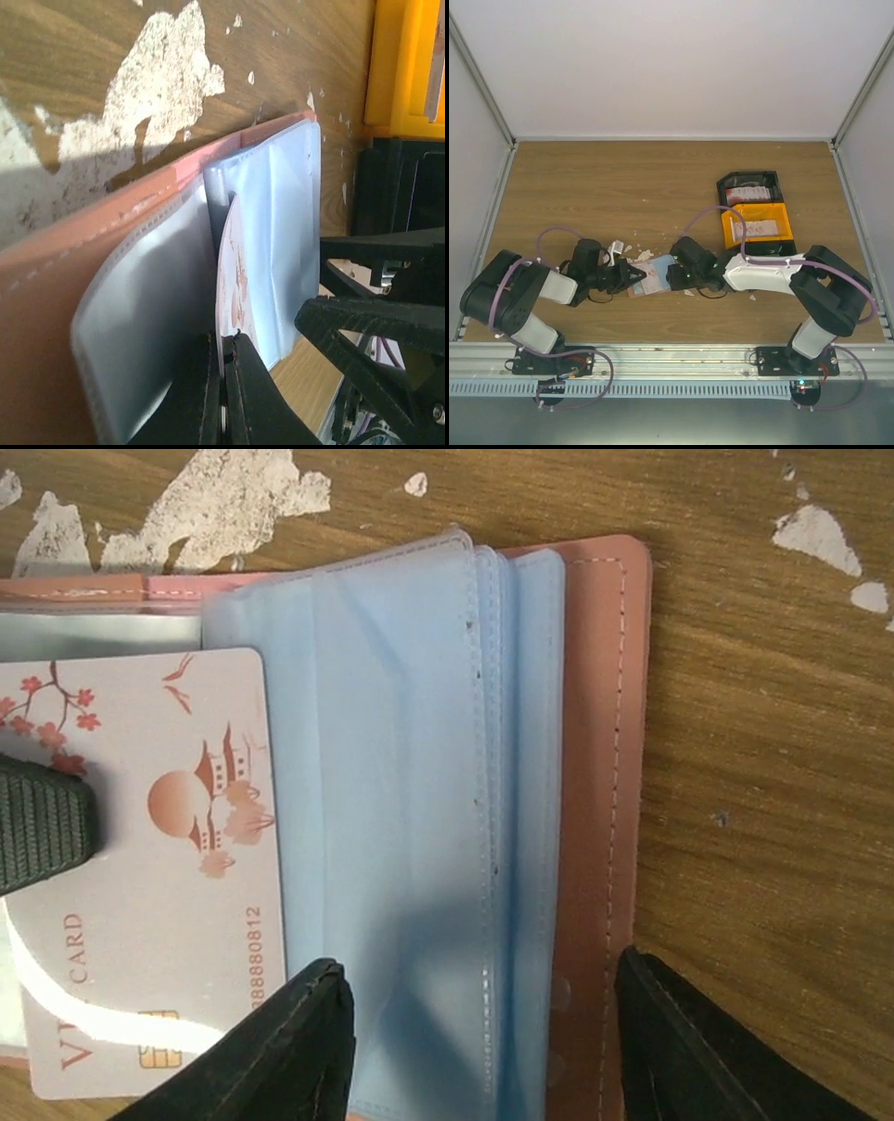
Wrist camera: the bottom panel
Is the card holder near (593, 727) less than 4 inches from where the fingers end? Yes
